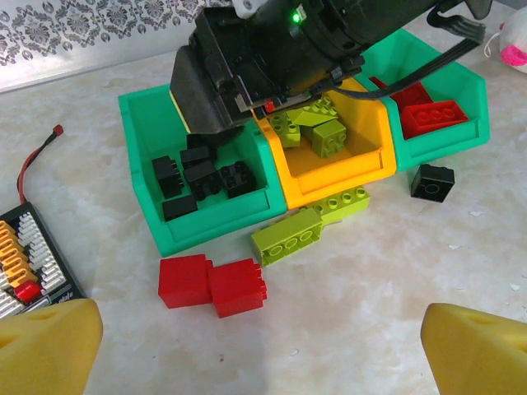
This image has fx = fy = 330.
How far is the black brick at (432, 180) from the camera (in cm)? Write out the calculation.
Physical size ≈ 3.6 cm
Endpoints: (429, 200), (435, 166)
Apparent size = √((435 − 429)² + (200 − 166)²) = 35 px
Distance from the camera = focal length × physical size / apparent size = 330 × 3.6 / 35 = 33.9 cm
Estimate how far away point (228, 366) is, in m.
0.25
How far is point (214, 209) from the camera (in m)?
0.29
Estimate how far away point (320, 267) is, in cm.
29.7
